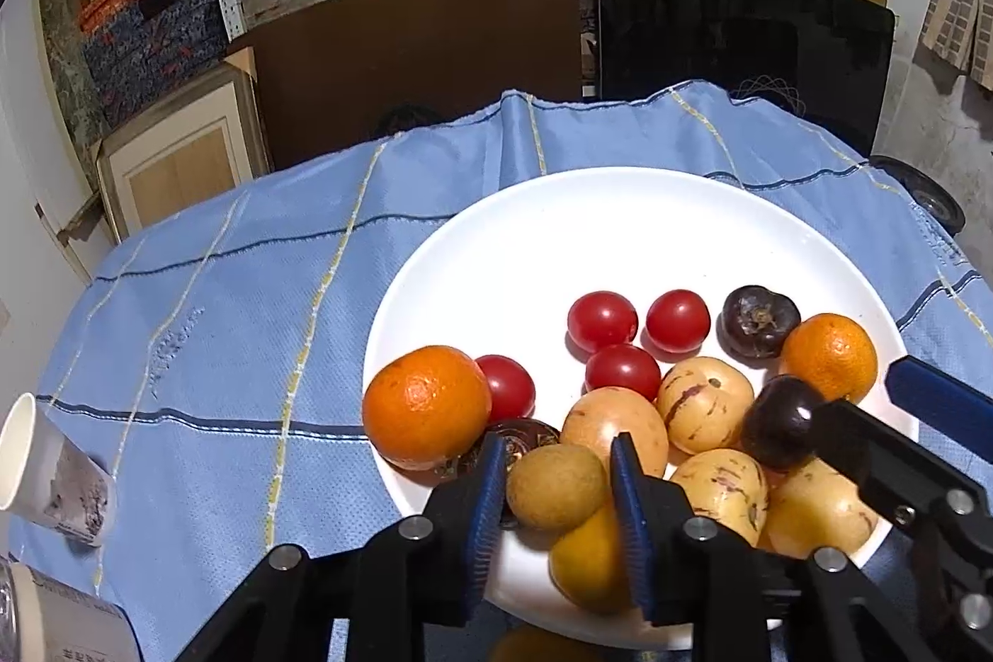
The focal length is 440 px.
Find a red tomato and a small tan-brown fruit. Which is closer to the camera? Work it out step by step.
Red tomato: pixel (509, 386), depth ~ 17.0 cm
Small tan-brown fruit: pixel (556, 485), depth ~ 11.3 cm
Comparison: 11.3 < 17.0
Closer to the camera: small tan-brown fruit
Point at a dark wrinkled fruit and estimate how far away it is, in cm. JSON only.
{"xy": [761, 320], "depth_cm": 19.0}
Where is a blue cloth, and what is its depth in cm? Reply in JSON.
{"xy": [231, 325], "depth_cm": 23.7}
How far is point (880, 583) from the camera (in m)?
0.13
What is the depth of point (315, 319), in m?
0.24
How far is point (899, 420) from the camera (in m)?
0.15
